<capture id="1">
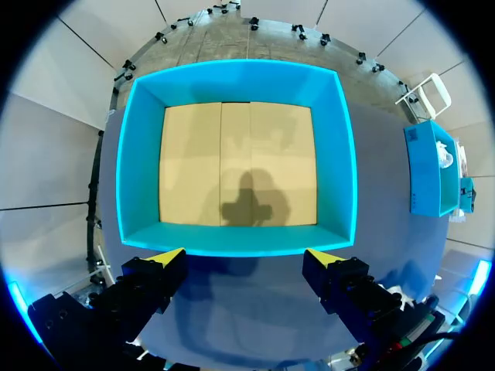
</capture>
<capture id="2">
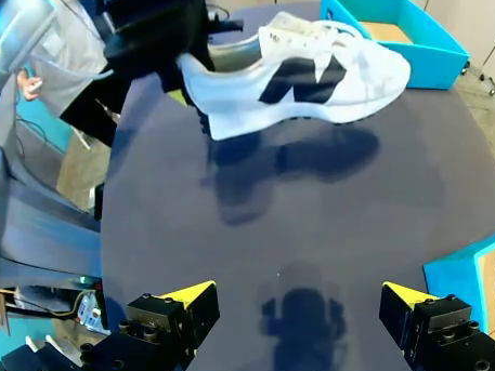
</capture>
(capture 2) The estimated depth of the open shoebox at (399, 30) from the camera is 20.9 inches.
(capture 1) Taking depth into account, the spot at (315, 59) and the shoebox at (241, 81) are 61.9 inches apart.
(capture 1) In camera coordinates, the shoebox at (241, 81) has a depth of 10.3 inches.
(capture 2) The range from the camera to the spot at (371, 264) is 12.3 inches.
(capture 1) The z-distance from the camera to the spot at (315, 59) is 44.8 inches.
